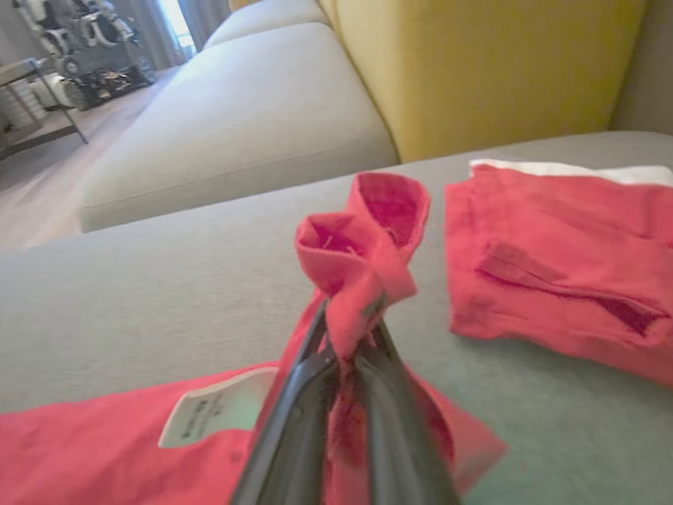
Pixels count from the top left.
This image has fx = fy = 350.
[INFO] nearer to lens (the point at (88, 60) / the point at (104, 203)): the point at (104, 203)
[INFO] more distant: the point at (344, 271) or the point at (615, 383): the point at (615, 383)
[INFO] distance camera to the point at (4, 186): 1819 millimeters
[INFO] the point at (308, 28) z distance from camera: 1249 millimeters
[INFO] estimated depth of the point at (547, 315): 169 millimeters
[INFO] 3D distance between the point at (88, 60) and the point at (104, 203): 3026 millimeters
